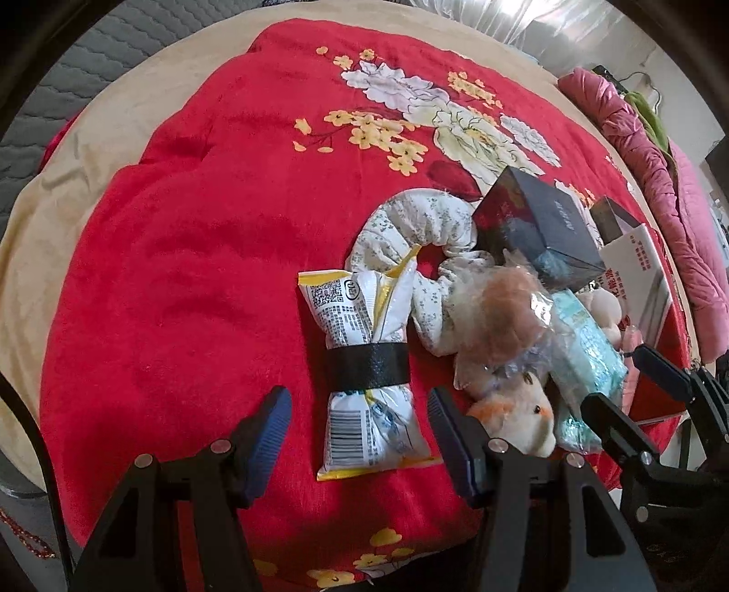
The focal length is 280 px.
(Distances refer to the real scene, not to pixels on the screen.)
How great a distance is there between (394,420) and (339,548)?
0.267ft

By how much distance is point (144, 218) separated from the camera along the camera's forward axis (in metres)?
0.132

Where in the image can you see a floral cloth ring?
[410,227]

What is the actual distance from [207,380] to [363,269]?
0.100 metres

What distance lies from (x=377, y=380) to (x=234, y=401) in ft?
0.226

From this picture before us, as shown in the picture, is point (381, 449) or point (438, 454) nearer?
point (381, 449)

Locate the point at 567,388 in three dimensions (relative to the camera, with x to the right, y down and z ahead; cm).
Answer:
(11.9, 4.0, 12.6)

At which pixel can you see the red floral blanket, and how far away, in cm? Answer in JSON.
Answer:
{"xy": [205, 254], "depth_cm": 13.7}

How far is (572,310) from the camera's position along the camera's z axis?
0.136m

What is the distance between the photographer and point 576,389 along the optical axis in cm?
12.0

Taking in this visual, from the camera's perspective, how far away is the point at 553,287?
6.24 inches

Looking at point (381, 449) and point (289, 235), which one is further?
point (289, 235)

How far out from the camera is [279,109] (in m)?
0.190

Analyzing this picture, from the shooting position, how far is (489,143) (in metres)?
0.243

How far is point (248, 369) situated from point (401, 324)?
0.251 feet

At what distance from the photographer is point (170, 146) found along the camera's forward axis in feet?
0.528

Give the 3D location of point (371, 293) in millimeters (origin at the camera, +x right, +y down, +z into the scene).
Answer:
(4, -12, 130)

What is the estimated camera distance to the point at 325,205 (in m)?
0.166

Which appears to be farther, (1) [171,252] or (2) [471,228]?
(2) [471,228]
